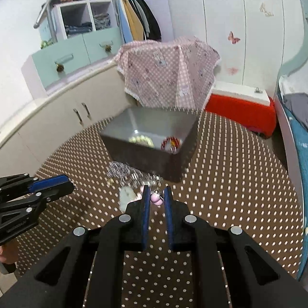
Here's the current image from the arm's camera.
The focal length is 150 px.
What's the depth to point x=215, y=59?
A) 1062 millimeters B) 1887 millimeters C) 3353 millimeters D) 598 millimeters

A

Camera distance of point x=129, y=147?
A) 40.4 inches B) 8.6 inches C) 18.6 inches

B

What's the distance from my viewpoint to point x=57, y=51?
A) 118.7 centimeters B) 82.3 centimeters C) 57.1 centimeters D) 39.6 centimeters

C

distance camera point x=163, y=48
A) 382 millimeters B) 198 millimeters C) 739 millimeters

C

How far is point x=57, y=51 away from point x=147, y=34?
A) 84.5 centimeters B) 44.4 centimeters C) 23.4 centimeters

A

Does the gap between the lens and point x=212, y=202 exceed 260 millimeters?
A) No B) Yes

A

